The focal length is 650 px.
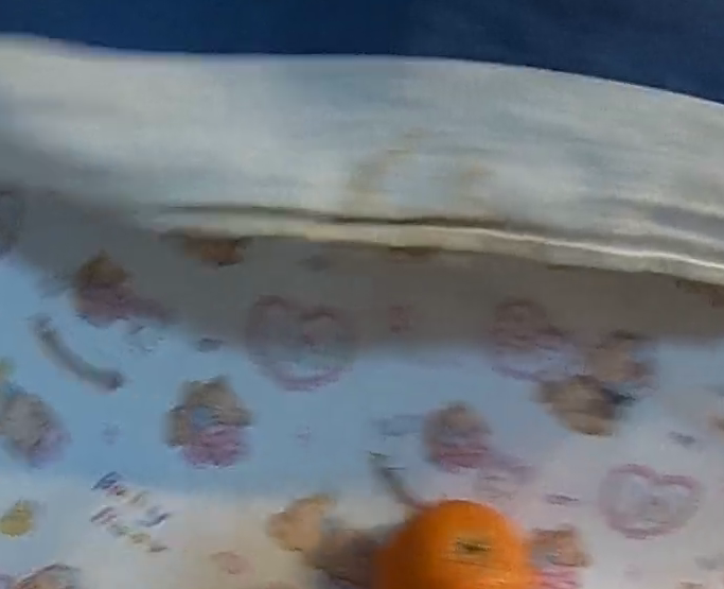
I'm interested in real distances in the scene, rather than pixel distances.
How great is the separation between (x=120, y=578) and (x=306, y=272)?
0.368ft

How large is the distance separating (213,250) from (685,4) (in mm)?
154

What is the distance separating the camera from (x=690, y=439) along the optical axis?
191 millimetres

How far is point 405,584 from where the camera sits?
0.178 metres

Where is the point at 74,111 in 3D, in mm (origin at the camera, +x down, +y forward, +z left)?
(-44, 133, 64)

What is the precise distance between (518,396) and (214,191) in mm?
117

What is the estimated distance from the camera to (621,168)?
136 mm

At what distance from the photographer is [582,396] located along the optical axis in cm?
19.6

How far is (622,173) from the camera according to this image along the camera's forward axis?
0.136 metres

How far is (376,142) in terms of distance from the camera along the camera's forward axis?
140 millimetres

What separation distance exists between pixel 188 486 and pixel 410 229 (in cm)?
13.3

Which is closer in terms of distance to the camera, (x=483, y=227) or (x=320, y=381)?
(x=483, y=227)

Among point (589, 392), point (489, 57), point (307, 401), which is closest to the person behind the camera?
point (489, 57)

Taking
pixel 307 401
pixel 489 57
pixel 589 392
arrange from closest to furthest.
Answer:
1. pixel 489 57
2. pixel 589 392
3. pixel 307 401

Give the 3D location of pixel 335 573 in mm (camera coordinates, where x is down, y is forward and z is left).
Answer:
(94, 206, 10)

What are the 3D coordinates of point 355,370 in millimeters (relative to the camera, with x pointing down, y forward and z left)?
(25, 211, 2)

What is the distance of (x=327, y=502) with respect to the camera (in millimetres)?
221

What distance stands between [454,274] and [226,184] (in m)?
0.082

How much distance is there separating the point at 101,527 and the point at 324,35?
0.163 m

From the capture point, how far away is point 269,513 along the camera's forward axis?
219 mm

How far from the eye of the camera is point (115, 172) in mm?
138

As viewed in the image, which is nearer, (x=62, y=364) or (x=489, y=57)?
(x=489, y=57)
